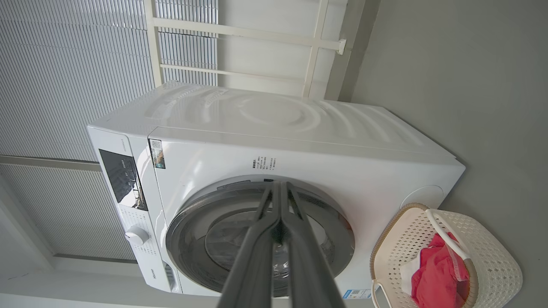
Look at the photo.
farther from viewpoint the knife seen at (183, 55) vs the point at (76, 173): Not in this picture
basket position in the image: (492, 257)
